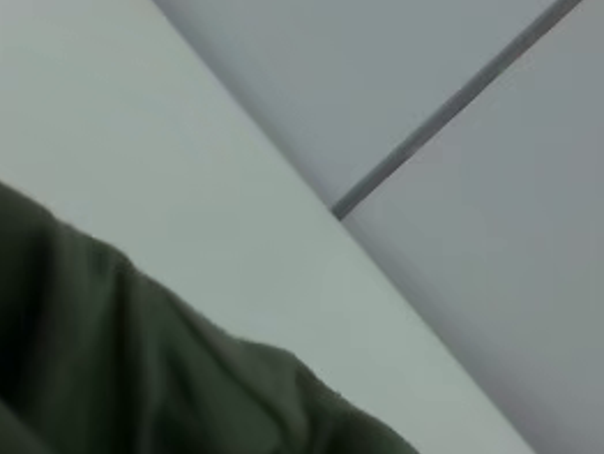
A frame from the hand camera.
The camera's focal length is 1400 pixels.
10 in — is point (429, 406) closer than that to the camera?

no

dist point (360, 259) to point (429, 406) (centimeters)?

8.2 cm

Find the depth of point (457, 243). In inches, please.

25.0 in

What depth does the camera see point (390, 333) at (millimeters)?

601 mm

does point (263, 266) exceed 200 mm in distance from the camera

yes

